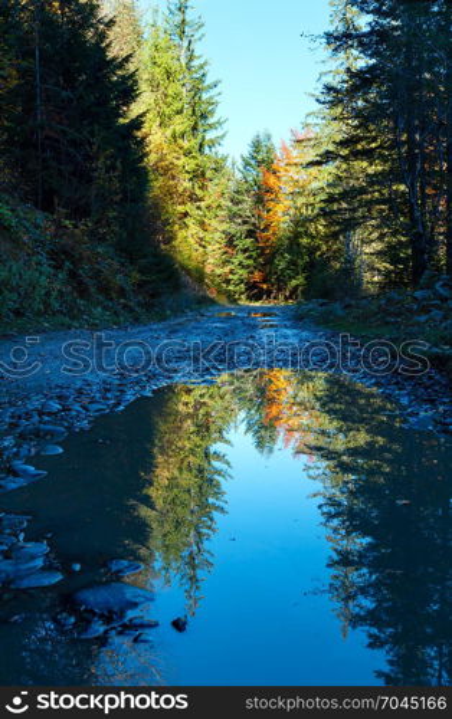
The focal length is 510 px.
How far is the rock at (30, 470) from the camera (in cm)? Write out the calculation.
Edges: (12, 465), (44, 476)
True size ≈ 24.4 cm
Size in pixels = √((44 - 12)² + (476 - 465)²) = 34 px
Depth = focal length × true size / size in pixels = 510 × 24.4 / 34 = 366.0 cm
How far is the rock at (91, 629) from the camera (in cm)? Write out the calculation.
Edges: (80, 630), (108, 630)
True size ≈ 10.9 cm
Size in pixels = 108 - 80 = 28 px
Depth = focal length × true size / size in pixels = 510 × 10.9 / 28 = 198.5 cm
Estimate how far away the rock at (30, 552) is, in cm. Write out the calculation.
Edges: (11, 552), (49, 549)
True size ≈ 19.0 cm
Size in pixels = √((49 - 11)² + (552 - 549)²) = 38 px
Depth = focal length × true size / size in pixels = 510 × 19.0 / 38 = 255.0 cm
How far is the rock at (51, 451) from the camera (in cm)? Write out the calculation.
Edges: (41, 451), (63, 450)
True size ≈ 18.4 cm
Size in pixels = √((63 - 41)² + (451 - 450)²) = 22 px
Depth = focal length × true size / size in pixels = 510 × 18.4 / 22 = 426.5 cm
